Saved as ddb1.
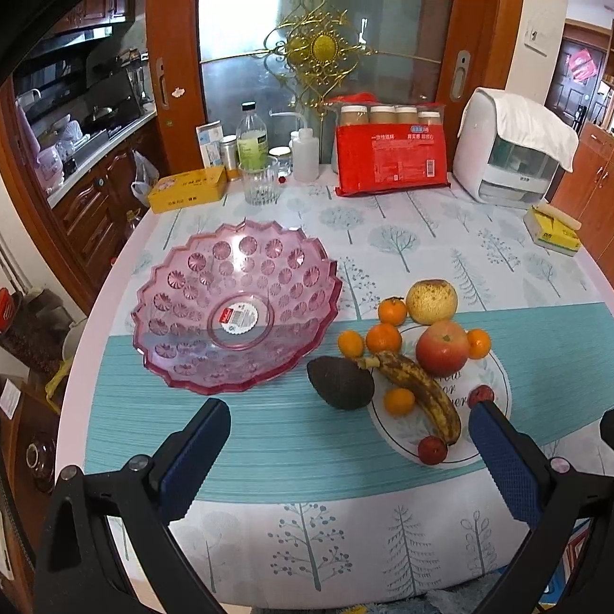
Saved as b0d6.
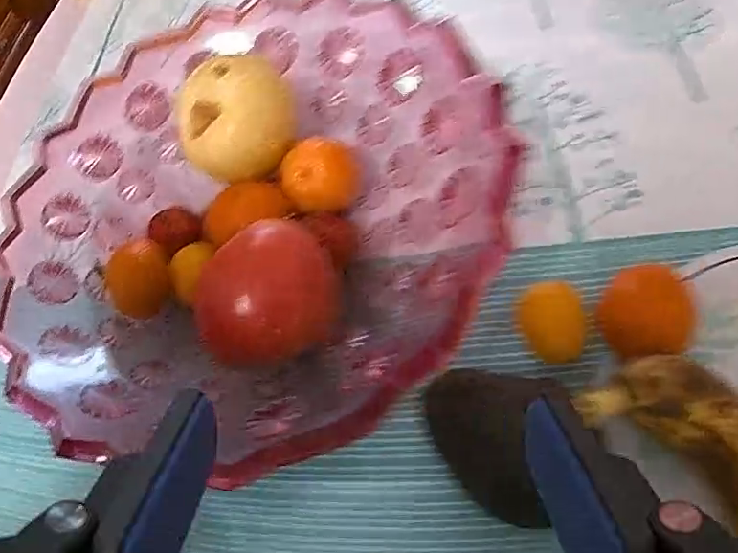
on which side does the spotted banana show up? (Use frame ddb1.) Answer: Right
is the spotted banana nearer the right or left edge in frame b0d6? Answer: Right
